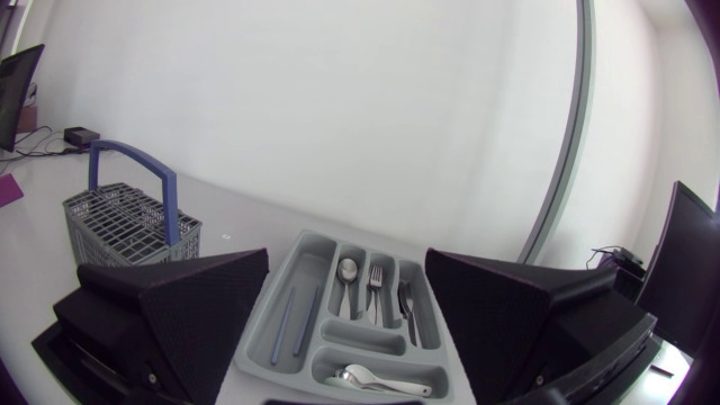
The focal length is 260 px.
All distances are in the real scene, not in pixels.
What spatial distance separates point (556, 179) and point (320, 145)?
27.54 inches

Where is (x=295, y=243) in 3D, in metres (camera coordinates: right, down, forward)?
(-0.108, 0.107, 0.492)

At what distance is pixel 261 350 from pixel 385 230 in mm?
591

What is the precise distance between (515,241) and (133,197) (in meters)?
1.131

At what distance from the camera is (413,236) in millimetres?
820

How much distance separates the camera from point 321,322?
31.9 cm

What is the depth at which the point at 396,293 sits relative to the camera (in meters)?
0.470

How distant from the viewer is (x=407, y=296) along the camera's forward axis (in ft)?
1.653

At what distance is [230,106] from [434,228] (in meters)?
0.780

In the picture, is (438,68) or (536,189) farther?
(536,189)

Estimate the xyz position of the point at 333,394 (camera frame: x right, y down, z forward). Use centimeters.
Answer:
(-1.8, 23.3, 22.2)

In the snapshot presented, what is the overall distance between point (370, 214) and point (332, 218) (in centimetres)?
12.2

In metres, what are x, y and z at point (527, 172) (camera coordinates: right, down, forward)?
(0.633, -0.061, 0.755)

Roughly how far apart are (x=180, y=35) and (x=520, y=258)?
135.4 centimetres

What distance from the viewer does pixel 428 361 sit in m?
0.289

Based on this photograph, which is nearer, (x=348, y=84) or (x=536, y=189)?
(x=348, y=84)

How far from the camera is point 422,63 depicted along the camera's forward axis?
68.3 cm

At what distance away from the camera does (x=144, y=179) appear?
626 mm

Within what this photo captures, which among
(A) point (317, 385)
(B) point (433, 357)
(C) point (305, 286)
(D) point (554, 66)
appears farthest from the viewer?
(D) point (554, 66)

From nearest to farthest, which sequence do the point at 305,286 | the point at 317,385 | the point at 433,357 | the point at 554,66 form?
1. the point at 317,385
2. the point at 433,357
3. the point at 305,286
4. the point at 554,66

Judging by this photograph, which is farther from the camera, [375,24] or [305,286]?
[375,24]

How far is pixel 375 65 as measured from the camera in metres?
0.690

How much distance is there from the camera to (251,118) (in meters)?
0.737
